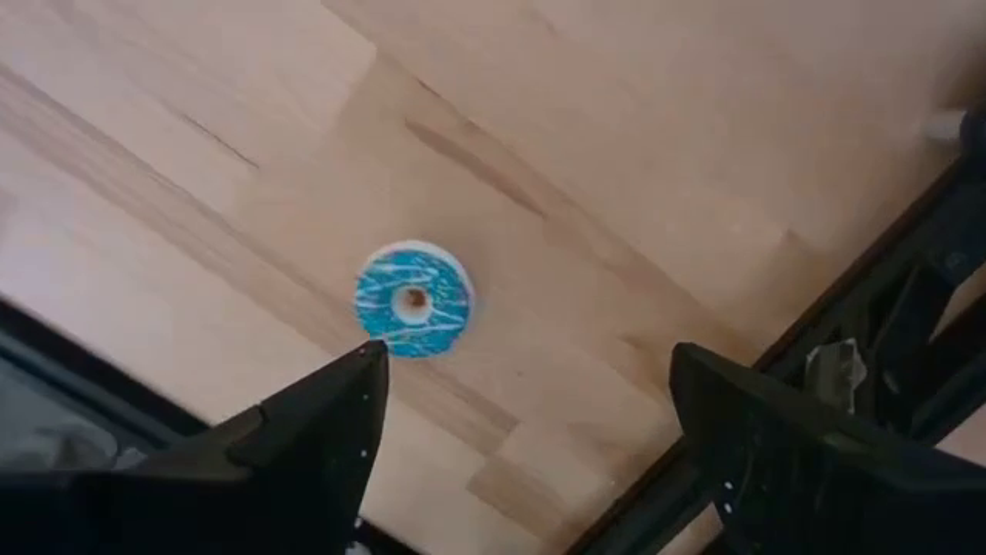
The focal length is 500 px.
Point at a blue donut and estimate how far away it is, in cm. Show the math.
Pixel: (412, 284)
Edge pixels: (367, 263), (460, 333)
Apparent size = sqrt((460 - 367)**2 + (333 - 263)**2) = 116 px
True size ~ 4.5 cm
Depth = focal length * true size / apparent size = 500 * 4.5 / 116 = 19.4 cm
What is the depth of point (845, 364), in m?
0.200
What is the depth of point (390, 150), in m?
0.200
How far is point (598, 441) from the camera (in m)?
0.236
